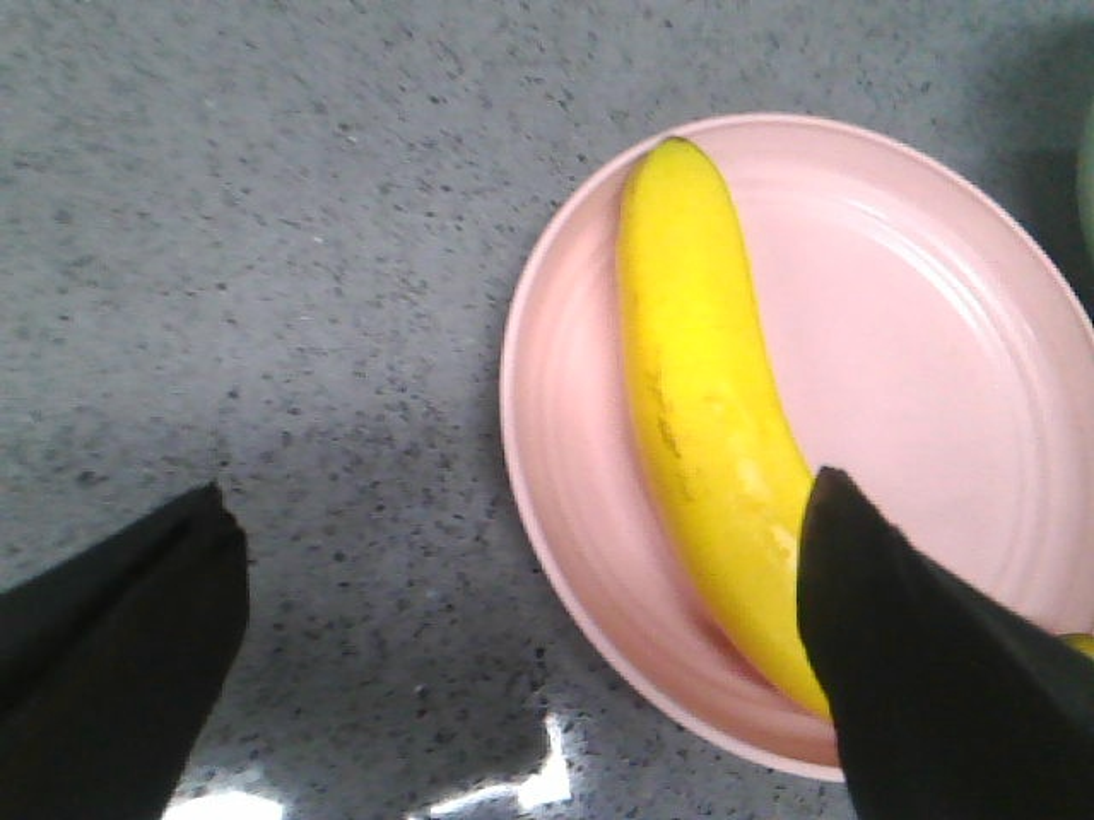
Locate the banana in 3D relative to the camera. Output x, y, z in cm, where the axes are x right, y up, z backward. (4.0, -0.6, -21.7)
